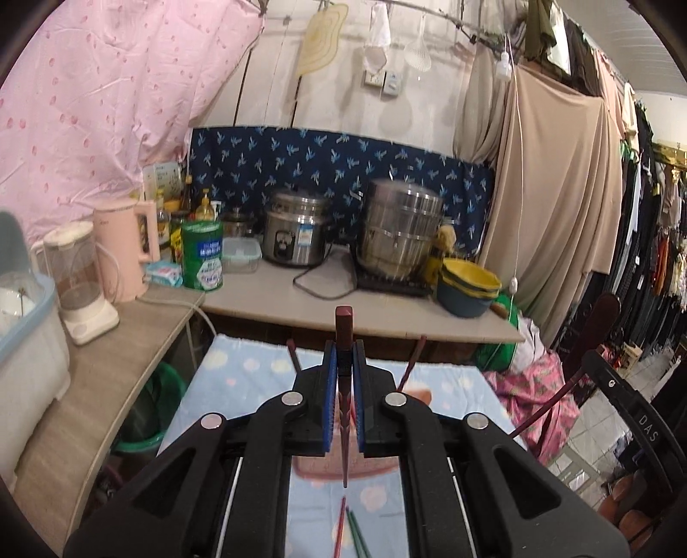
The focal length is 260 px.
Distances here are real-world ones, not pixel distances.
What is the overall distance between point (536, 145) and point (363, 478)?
1.379 meters

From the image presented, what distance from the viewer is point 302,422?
0.230ft

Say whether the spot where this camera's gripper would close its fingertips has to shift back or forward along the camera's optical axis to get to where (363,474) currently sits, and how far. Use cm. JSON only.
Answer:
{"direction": "forward", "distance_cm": 19.3}

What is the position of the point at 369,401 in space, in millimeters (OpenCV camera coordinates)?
(8, 39, 77)

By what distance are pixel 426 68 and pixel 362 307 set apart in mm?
1017

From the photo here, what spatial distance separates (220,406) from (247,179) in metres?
0.981

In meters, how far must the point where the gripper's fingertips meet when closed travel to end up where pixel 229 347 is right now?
0.490

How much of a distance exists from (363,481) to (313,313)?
46.1 cm

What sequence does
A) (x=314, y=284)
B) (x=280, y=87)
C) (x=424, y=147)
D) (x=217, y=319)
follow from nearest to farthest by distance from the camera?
1. (x=217, y=319)
2. (x=314, y=284)
3. (x=280, y=87)
4. (x=424, y=147)

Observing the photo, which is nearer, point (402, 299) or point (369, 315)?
point (369, 315)

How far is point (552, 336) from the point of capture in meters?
1.026

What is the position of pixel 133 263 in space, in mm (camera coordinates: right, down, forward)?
(-521, -37, 498)

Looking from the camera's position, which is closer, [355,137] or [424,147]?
[355,137]

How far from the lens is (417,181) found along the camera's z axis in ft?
3.608

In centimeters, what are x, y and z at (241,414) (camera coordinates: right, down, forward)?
(-17.7, 23.4, 38.5)

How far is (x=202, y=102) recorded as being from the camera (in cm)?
83.9

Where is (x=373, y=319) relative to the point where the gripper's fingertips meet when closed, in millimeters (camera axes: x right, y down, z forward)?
(83, 83, 607)

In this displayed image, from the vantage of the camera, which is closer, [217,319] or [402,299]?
[217,319]

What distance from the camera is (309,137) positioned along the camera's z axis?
0.995 meters

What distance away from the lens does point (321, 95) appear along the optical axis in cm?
101.2

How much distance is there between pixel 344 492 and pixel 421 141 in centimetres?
135.0

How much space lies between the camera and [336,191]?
110.9cm

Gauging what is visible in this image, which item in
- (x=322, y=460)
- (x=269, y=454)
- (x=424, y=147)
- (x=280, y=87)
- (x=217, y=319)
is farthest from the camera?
(x=424, y=147)

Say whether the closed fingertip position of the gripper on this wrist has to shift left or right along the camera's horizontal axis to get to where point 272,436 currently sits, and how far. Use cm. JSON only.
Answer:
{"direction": "left", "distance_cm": 1.8}

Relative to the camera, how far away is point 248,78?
3.060ft

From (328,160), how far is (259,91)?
509 millimetres

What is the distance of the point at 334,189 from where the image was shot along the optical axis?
3.630 feet
